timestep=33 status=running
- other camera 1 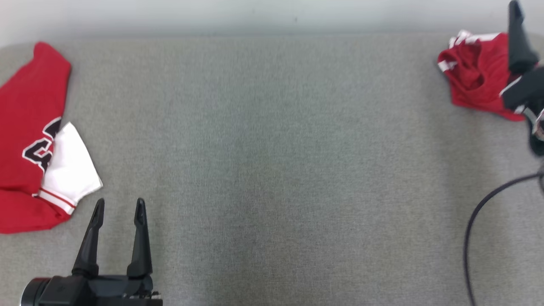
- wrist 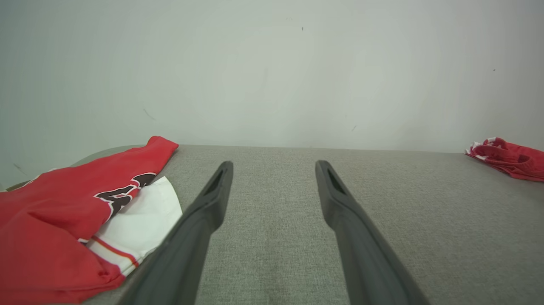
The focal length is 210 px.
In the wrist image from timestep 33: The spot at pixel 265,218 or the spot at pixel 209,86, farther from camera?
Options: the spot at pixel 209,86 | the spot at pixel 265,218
the spot at pixel 209,86
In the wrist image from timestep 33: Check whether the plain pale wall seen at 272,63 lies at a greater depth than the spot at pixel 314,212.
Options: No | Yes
Yes
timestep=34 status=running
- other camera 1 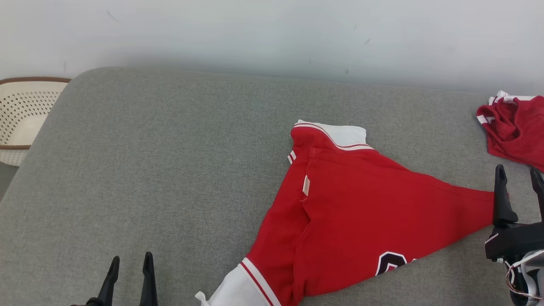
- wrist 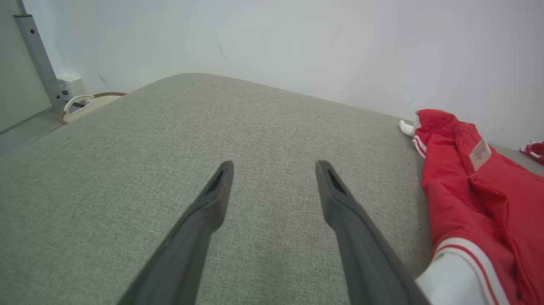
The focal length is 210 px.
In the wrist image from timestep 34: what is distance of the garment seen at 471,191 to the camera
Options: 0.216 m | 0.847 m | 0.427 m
0.216 m
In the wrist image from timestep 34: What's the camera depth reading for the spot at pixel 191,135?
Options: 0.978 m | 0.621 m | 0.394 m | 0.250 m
0.250 m
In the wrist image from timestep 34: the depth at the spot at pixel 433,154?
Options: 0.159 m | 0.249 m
0.249 m
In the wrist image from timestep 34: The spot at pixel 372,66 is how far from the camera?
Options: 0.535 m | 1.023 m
0.535 m
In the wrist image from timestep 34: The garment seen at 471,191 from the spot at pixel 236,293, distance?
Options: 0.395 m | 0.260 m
0.260 m
